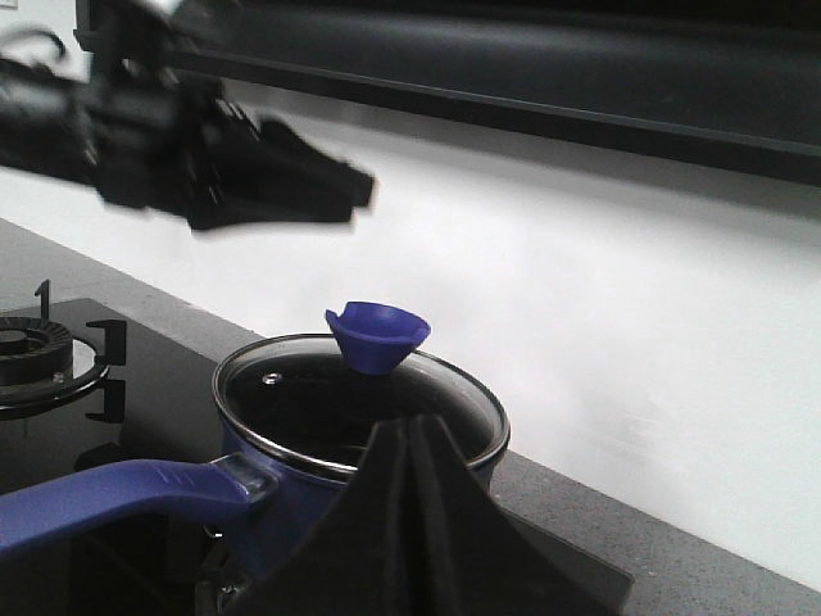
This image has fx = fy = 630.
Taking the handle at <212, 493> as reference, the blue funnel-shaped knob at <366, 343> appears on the right side in the photo.
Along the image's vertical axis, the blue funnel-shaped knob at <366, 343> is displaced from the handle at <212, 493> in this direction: up.
